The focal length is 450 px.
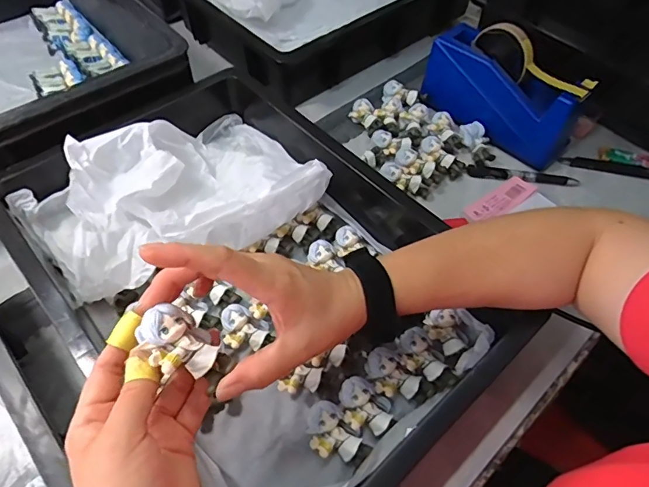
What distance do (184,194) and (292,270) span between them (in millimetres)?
251

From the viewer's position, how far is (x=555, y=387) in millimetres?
422

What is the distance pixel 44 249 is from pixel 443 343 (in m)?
0.403

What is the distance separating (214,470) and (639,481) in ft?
0.915

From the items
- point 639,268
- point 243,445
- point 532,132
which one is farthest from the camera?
point 532,132

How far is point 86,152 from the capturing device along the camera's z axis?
44.6 cm

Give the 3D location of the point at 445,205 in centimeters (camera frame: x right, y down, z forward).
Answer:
(14.4, -4.5, 54.1)

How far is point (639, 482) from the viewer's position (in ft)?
0.764

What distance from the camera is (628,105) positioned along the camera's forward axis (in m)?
0.499

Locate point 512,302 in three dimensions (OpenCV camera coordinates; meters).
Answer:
(0.140, 0.044, 0.338)

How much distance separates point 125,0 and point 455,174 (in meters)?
0.471

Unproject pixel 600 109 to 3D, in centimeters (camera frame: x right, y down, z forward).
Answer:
(32.3, -15.7, 53.1)

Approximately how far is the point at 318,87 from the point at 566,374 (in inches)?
18.07

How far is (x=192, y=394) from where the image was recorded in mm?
297

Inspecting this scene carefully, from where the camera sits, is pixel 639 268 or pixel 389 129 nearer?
pixel 639 268

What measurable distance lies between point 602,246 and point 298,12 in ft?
1.952

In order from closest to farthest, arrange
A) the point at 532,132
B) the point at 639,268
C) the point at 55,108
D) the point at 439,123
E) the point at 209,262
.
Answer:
the point at 209,262
the point at 639,268
the point at 55,108
the point at 532,132
the point at 439,123

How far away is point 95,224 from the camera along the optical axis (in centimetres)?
45.1

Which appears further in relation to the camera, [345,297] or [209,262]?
[345,297]

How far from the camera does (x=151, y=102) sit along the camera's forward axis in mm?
547

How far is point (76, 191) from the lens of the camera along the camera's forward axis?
0.419 m

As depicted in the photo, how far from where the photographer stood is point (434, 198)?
21.35 inches

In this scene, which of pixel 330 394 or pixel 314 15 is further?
pixel 314 15
